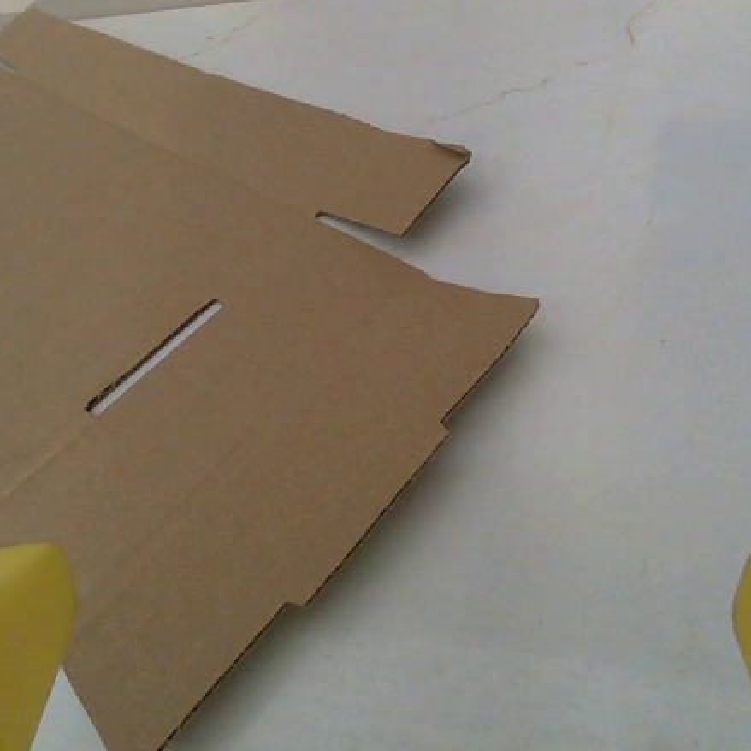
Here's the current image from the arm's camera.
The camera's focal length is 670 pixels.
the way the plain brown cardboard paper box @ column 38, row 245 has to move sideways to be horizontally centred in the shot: right.
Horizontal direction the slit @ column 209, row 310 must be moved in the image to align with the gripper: right.
